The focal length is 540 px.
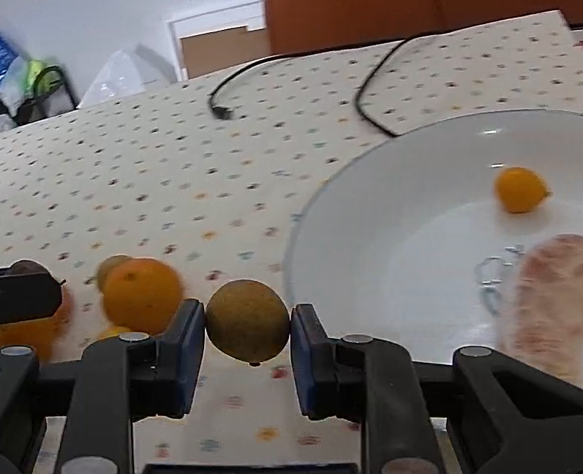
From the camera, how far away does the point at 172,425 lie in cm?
23.0

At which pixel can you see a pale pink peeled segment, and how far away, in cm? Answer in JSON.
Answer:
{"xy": [558, 293], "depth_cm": 21.0}

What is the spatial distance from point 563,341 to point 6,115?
214.9 cm

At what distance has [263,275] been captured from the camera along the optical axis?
29.8cm

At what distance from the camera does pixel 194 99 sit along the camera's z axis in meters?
0.528

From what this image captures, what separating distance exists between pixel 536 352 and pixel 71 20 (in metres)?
1.979

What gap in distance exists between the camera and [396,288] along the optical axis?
10.23 inches

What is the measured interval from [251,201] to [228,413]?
162 millimetres

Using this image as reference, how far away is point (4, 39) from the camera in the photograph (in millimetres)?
1811

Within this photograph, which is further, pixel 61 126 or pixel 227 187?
pixel 61 126

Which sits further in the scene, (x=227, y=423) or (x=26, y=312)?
(x=227, y=423)

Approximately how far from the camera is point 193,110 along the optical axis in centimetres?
50.8

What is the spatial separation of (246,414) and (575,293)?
0.150m

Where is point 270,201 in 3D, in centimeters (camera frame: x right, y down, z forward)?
(-1.4, -2.3, 35.2)

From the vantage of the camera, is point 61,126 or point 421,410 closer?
point 421,410

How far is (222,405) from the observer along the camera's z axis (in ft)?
0.772

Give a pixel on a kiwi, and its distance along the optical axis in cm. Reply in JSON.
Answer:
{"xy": [247, 319], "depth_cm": 13.1}

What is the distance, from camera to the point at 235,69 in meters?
0.557

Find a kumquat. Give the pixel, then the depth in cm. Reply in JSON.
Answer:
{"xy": [519, 189], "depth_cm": 26.8}

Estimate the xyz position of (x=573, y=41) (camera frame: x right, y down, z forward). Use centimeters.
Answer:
(26.3, -17.1, 43.0)
